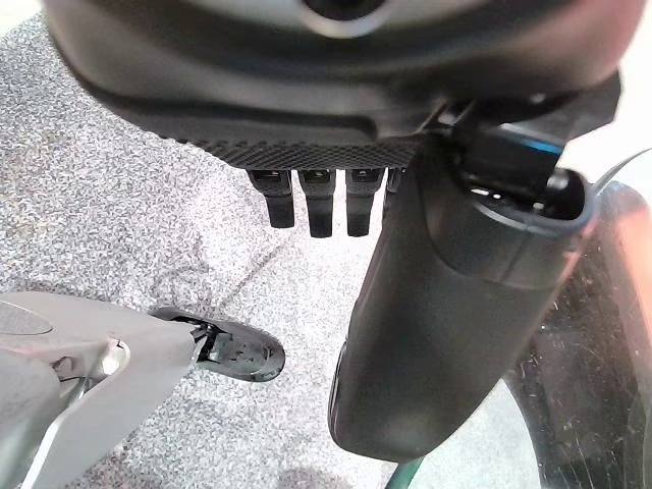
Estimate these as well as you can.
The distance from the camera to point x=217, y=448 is 16.3 inches.
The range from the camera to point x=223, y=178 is 19.2 inches.
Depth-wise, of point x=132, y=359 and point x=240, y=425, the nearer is point x=132, y=359.
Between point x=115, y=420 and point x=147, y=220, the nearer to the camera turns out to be point x=115, y=420.
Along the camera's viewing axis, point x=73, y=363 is 5.3 inches out.
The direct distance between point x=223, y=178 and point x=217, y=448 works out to 15.4 inches.
